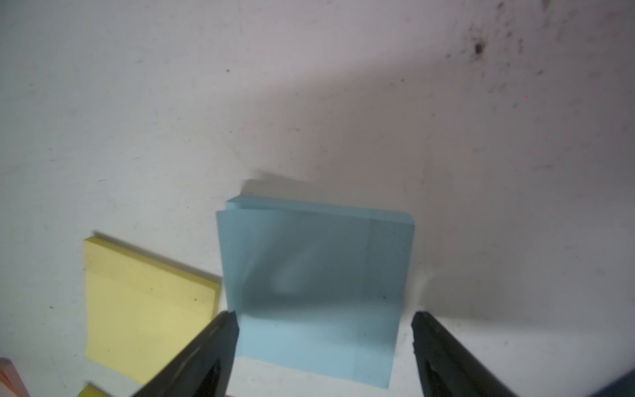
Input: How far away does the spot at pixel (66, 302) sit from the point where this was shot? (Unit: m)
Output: 0.135
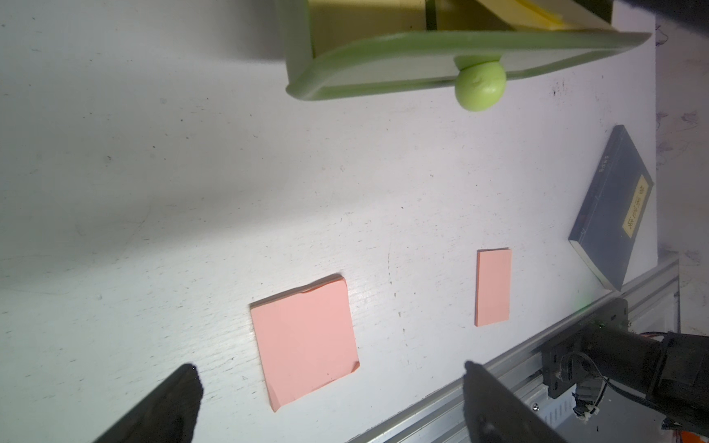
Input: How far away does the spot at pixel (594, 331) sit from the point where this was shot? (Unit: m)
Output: 0.391
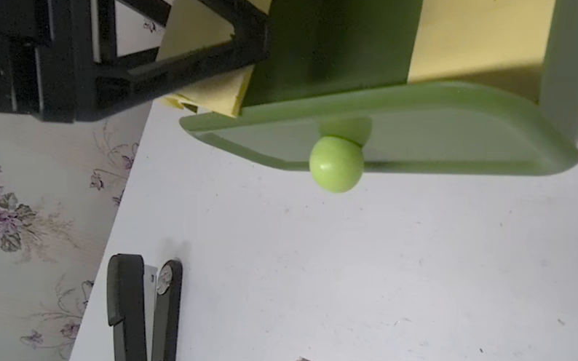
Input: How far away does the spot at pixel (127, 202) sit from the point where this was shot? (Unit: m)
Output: 0.669
